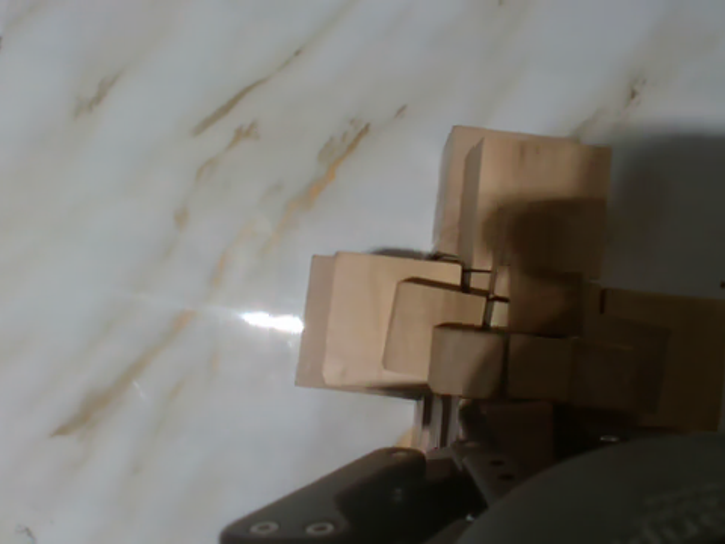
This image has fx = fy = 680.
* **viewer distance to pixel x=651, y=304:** 252 mm
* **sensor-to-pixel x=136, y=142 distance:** 367 mm
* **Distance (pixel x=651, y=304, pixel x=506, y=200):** 67 mm
